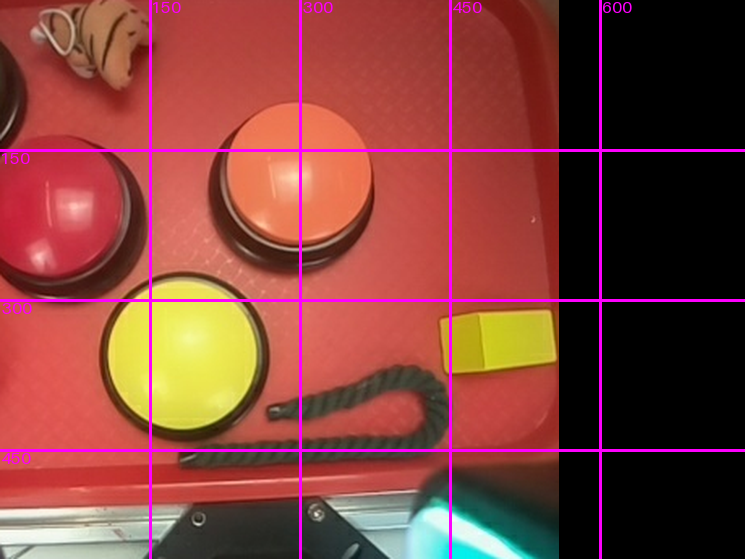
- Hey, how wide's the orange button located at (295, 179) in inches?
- Side to side, the width of the orange button located at (295, 179) is about 3.0 in.
